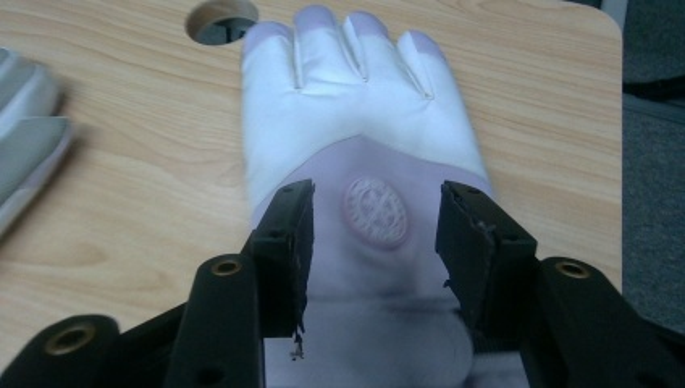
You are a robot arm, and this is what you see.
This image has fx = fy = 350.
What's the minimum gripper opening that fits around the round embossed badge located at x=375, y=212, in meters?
0.020 m.
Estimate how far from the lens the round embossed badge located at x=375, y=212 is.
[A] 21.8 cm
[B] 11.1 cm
[B] 11.1 cm
